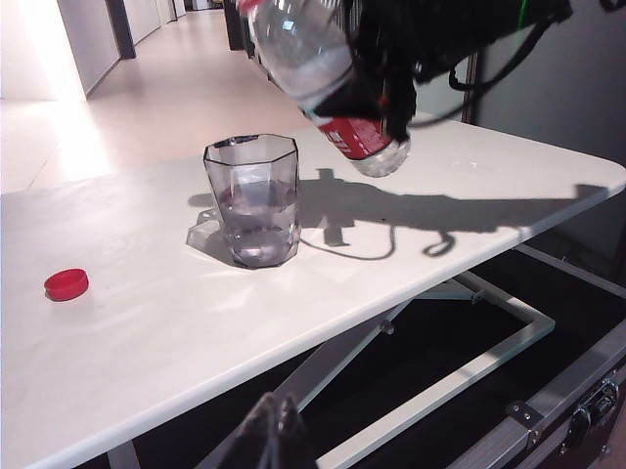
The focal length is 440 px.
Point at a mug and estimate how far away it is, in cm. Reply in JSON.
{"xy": [252, 199], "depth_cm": 37.0}
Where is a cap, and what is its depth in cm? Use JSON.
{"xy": [66, 284], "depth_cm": 37.6}
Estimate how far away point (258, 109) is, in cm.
352.1
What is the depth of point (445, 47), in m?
0.315
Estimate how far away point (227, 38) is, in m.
5.657
